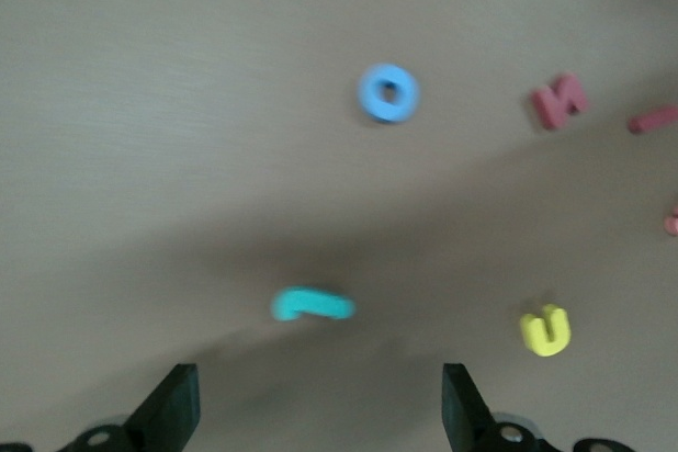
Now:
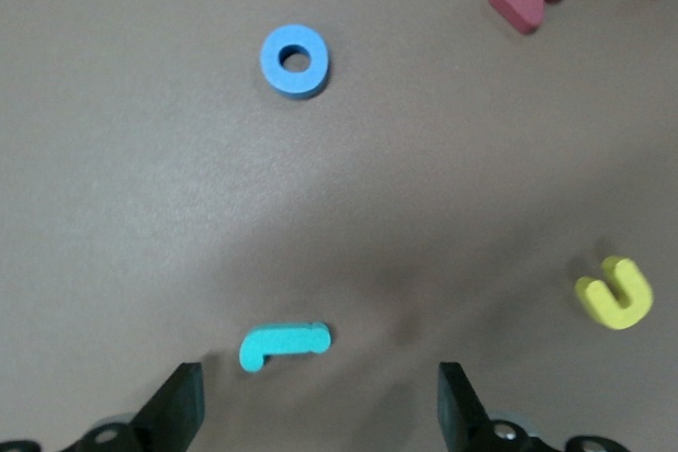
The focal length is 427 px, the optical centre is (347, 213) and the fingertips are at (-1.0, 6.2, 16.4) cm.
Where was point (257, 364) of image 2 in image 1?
[290, 316]
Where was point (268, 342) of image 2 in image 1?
[302, 301]
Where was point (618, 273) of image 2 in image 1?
[553, 317]
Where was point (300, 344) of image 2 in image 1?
[328, 309]
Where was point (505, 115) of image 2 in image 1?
[514, 181]
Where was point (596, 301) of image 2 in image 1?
[534, 332]
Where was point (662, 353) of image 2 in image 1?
[561, 379]
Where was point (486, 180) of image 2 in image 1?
[488, 223]
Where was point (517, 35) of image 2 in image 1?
[540, 128]
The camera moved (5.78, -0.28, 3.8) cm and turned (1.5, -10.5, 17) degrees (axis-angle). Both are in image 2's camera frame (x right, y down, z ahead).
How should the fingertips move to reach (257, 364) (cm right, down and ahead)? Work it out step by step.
In image 1: (290, 316)
Lens distortion: small
Without the rotation = (290, 316) rotated by (-1.5, 10.5, -17) degrees = (402, 328)
Disparity in x = 402 − 257 = 145 px
Pixels from centre = 402 − 347 = 55 px
Depth = (focal length × move right − pixels from centre × move ahead) ÷ disparity = (427 × 5.78 − 55 × 3.8) ÷ 145 = (2468.06 − 209) ÷ 145 = 2259.06 ÷ 145 = 15.6 cm
Right of the camera = (x − centre x) × depth ÷ focal length = (257 − 347) × 15.6 ÷ 427 = -3.3 cm
Down from the camera = (y − centre y) × depth ÷ focal length = (364 − 213) × 15.6 ÷ 427 = 5.5 cm
Offset = (right, down, depth) − fingertips = (-3.3, 5.5, 15.6) − (-1.0, 6.2, 16.4) = (-2.3, -0.7, -0.8) cm
Would closing now pinch that exact spot? maybe
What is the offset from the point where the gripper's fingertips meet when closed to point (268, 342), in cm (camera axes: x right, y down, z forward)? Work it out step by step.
In image 1: (302, 301)
Lens distortion: small
Without the rotation = (302, 301) rotated by (-1.5, 10.5, -17) degrees = (409, 311)
Disparity in x = 409 − 268 = 141 px
Pixels from centre = 409 − 347 = 62 px
Depth = (focal length × move right − pixels from centre × move ahead) ÷ disparity = (427 × 5.78 − 62 × 3.8) ÷ 141 = (2468.06 − 235.6) ÷ 141 = 2232.46 ÷ 141 = 15.8 cm
Right of the camera = (x − centre x) × depth ÷ focal length = (268 − 347) × 15.8 ÷ 427 = -2.9 cm
Down from the camera = (y − centre y) × depth ÷ focal length = (342 − 213) × 15.8 ÷ 427 = 4.8 cm
Offset = (right, down, depth) − fingertips = (-2.9, 4.8, 15.8) − (-1.0, 6.2, 16.4) = (-1.9, -1.4, -0.6) cm
Would closing now pinch that exact spot? maybe
